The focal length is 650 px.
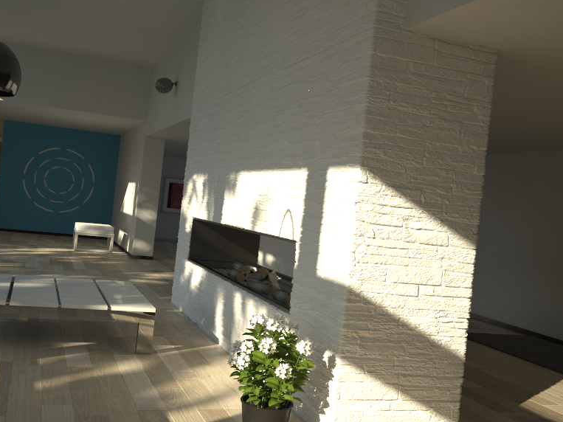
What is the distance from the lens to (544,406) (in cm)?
417

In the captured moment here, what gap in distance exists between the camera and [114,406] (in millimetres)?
3199

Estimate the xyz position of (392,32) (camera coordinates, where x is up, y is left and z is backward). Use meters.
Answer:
(0.83, -0.52, -3.07)

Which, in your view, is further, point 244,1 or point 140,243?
point 140,243

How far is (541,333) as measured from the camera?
6.82 meters

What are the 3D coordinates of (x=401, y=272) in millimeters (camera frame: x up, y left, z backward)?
(-293, -571, -3142)

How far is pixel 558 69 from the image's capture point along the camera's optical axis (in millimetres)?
3567

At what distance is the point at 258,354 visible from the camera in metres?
2.90

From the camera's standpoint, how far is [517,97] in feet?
14.4

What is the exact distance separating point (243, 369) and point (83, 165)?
1124 cm

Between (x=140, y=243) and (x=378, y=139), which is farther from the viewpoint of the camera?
(x=140, y=243)

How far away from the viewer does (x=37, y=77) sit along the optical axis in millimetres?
9686

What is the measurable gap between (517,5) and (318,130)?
1.22 meters

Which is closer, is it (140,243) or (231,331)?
(231,331)

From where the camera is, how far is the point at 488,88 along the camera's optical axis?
3.27 m

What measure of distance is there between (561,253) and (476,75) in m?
4.03

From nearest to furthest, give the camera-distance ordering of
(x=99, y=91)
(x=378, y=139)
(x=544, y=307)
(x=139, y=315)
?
1. (x=378, y=139)
2. (x=139, y=315)
3. (x=544, y=307)
4. (x=99, y=91)

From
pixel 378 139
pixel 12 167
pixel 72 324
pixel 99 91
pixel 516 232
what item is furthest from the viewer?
pixel 12 167

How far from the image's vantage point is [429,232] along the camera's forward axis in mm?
3189

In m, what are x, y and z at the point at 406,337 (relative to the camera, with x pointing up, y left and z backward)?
(-0.61, -0.60, -3.17)

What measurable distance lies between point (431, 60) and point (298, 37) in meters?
1.05

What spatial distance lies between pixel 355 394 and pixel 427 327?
1.57ft

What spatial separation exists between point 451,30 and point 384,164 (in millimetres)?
687
